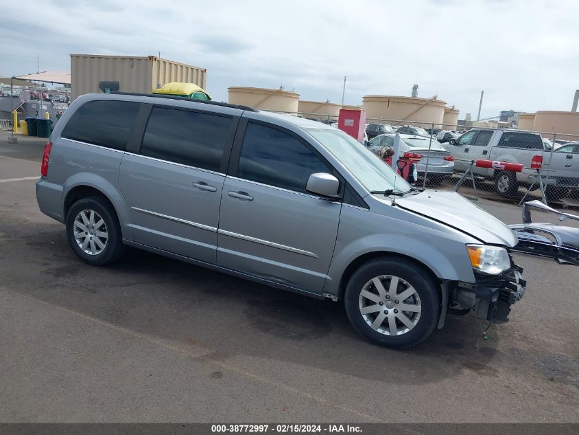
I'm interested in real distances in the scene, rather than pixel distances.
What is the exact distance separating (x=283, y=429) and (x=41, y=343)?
79.6 inches

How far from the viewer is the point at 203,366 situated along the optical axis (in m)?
3.67

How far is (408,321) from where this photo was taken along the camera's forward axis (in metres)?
4.10

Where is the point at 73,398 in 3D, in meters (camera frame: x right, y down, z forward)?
(-1.35, 1.13, 3.16)

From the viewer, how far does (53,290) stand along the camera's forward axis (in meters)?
4.84

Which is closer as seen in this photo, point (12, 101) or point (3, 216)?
point (3, 216)

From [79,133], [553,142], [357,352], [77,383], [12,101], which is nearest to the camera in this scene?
[77,383]

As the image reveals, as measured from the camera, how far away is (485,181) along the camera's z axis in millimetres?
15636

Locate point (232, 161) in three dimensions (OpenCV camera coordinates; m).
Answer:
(-0.53, -0.52, 4.73)

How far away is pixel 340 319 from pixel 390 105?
118ft

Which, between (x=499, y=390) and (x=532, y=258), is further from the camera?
(x=532, y=258)

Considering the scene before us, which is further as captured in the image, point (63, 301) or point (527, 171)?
point (527, 171)

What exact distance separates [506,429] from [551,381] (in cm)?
91

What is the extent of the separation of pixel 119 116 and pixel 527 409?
4.63 m

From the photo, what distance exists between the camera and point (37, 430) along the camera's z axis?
2864mm

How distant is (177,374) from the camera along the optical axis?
354 centimetres

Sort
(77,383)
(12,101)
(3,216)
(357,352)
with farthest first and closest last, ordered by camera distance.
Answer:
(12,101) > (3,216) > (357,352) > (77,383)

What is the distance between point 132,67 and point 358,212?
44.6 ft

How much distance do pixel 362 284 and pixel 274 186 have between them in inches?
45.8

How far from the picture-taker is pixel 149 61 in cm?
1544

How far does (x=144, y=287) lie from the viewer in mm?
5126

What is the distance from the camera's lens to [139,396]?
10.6 ft

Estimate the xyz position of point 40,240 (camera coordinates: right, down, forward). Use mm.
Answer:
(-3151, 296, 6420)
